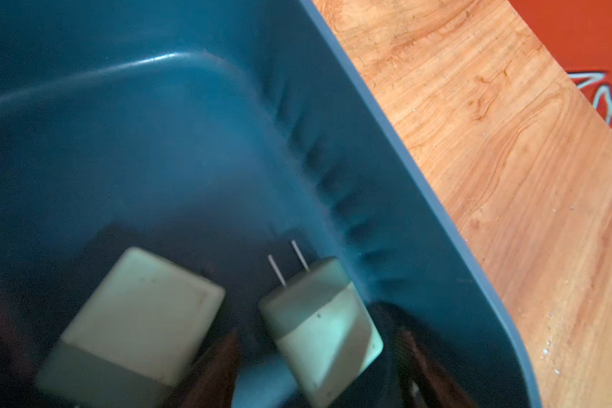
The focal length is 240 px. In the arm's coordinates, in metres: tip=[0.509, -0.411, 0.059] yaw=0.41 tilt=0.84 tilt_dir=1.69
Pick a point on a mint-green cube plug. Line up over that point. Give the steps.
Mint-green cube plug: pixel (325, 325)
Going straight down, the gripper lands at: (311, 340)
Error right in the picture ≈ 0.006 m
Error up in the picture ≈ 0.005 m
Picture right, in the arm's axes = (cos(yaw), sin(yaw)) = (cos(0.41), sin(0.41)) = (0.917, 0.399)
Picture up, in the arm's axes = (-sin(yaw), cos(yaw)) = (-0.399, 0.917)
Move = error right * picture right + error up * picture up = 0.006 * (0.917, 0.399) + 0.005 * (-0.399, 0.917) = (0.004, 0.007) m
Goal = tip + move = (0.509, -0.411) + (0.004, 0.007) = (0.513, -0.404) m
Length of the move = sqrt(0.004^2 + 0.007^2) = 0.008 m
Lined up before the move (within 0.02 m)? 0.008 < 0.02, so yes
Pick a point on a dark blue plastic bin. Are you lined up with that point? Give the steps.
Dark blue plastic bin: pixel (302, 126)
Going straight down, the gripper lands at: (311, 340)
Error right in the picture ≈ -0.003 m
Error up in the picture ≈ 0.101 m
Picture right, in the arm's axes = (cos(yaw), sin(yaw)) = (cos(0.41), sin(0.41)) = (0.917, 0.399)
Picture up, in the arm's axes = (-sin(yaw), cos(yaw)) = (-0.399, 0.917)
Move = error right * picture right + error up * picture up = -0.003 * (0.917, 0.399) + 0.101 * (-0.399, 0.917) = (-0.043, 0.091) m
Goal = tip + move = (0.509, -0.411) + (-0.043, 0.091) = (0.466, -0.320) m
Length of the move = sqrt((-0.043)^2 + 0.091^2) = 0.101 m
Lined up (within 0.02 m)? 0.101 >= 0.02, so no
